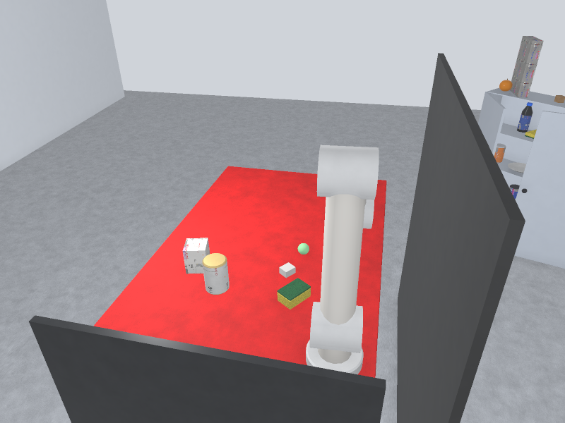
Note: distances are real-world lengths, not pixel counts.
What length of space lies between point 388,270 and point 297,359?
156.0 cm

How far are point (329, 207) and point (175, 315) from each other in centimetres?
61.1

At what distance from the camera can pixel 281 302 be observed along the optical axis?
1269 millimetres

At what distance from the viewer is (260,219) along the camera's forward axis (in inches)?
66.64

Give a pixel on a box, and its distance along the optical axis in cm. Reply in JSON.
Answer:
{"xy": [195, 254], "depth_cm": 136.2}

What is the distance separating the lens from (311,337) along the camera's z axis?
988mm

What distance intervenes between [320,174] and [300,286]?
1.712 ft

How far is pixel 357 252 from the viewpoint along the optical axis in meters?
0.93

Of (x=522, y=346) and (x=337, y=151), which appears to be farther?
(x=522, y=346)

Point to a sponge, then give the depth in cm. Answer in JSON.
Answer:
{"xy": [294, 293], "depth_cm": 125.1}

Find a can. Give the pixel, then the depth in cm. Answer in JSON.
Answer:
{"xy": [215, 273], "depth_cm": 126.4}

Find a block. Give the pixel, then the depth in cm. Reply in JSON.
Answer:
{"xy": [287, 270], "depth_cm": 137.3}

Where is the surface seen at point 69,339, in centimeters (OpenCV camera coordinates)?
(-48.8, 29.4, 97.7)

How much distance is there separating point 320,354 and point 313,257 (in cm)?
45.9

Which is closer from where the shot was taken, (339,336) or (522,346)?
(339,336)

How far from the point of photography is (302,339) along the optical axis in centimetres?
115.0

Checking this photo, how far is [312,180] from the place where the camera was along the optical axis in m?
1.99

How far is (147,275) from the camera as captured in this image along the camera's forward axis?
4.577 ft

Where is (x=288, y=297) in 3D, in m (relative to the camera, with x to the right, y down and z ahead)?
(0.017, 0.251, 1.236)

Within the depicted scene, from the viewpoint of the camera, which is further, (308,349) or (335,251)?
(308,349)

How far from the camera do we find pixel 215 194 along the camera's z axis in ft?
6.18
